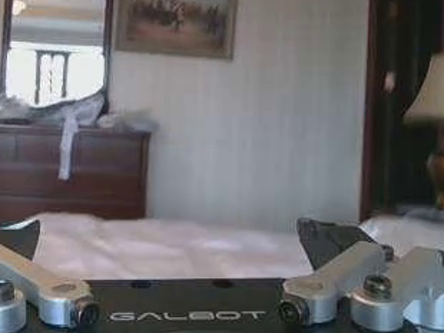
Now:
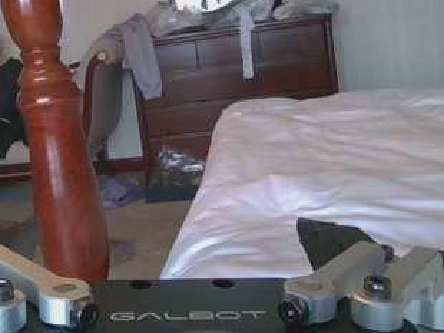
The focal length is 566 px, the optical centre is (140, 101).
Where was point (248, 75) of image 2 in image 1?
[63, 176]
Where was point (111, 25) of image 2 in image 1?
out of view
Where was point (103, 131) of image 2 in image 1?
out of view
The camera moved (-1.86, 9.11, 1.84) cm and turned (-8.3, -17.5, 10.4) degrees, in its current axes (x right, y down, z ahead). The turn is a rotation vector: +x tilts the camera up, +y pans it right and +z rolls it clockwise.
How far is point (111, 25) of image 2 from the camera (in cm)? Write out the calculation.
Match in image 1: out of view, so can't triangulate
Depth ≈ 384.7 cm
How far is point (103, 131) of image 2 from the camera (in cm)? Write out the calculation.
Match in image 1: out of view, so can't triangulate
Depth ≈ 348.7 cm
